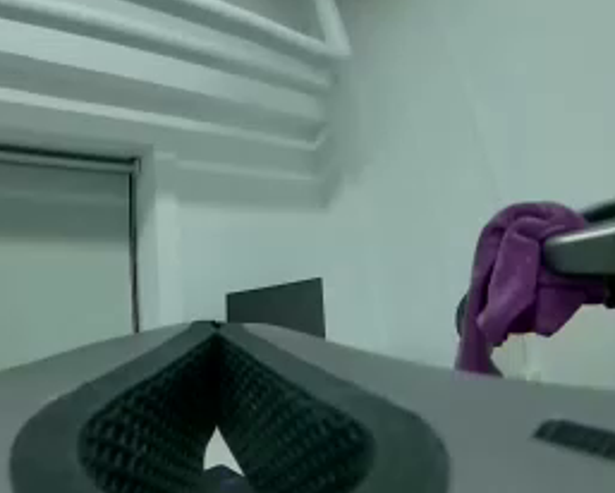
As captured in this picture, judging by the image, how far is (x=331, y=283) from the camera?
6.536ft

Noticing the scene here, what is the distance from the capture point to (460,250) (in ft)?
5.345

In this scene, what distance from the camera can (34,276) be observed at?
1.071 m

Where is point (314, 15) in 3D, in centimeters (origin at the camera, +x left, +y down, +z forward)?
(-10.2, -137.4, 191.0)

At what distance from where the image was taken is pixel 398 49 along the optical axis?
171.2 centimetres

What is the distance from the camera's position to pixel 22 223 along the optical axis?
104.3 centimetres

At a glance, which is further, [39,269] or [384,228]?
[384,228]

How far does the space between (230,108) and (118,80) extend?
1.801 feet

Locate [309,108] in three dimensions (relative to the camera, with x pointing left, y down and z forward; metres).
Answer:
(-0.032, -0.716, 1.823)

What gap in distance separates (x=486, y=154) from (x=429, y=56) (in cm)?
55.7

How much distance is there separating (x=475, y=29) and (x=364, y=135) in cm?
74.9

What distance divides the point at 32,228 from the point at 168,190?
0.536 metres

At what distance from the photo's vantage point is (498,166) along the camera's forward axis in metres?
1.488

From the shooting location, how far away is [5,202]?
99.8cm

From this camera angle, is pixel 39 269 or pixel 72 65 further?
pixel 39 269

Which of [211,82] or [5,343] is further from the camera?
[211,82]

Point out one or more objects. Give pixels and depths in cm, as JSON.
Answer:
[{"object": "cloth", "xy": [513, 269], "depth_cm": 30.0}]

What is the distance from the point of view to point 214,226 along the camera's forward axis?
144.9 centimetres
